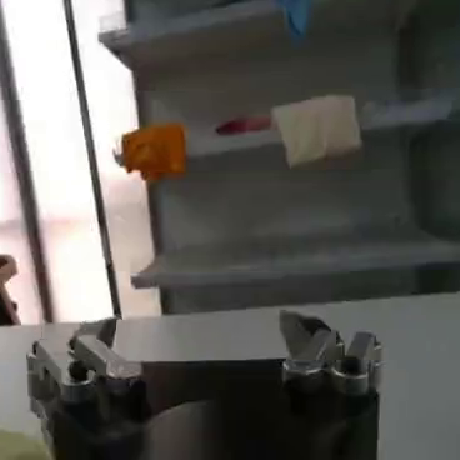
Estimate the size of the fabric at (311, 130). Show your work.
True span: about 18.8 cm
Edges: (282, 137), (356, 120)
Span in the image = sqrt((356 - 282)^2 + (137 - 120)^2) = 76 px
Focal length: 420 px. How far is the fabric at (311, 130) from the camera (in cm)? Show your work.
Distance = focal length * true span / span in the image = 420 * 18.8 / 76 = 103.9 cm
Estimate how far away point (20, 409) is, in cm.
42.7
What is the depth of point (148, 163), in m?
1.15
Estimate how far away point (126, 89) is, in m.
1.73
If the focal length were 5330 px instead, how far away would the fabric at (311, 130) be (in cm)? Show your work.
Distance = focal length * true span / span in the image = 5330 * 18.8 / 76 = 1318.5 cm
